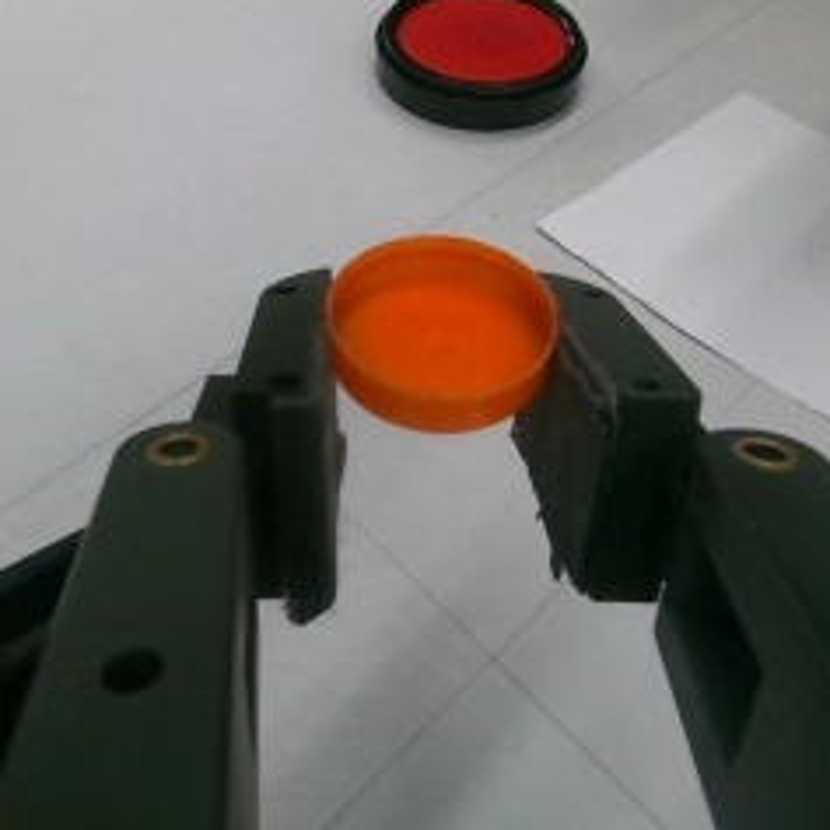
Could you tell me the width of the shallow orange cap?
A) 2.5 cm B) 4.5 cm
A)
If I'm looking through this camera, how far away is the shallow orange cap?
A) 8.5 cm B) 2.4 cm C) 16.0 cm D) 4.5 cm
A)
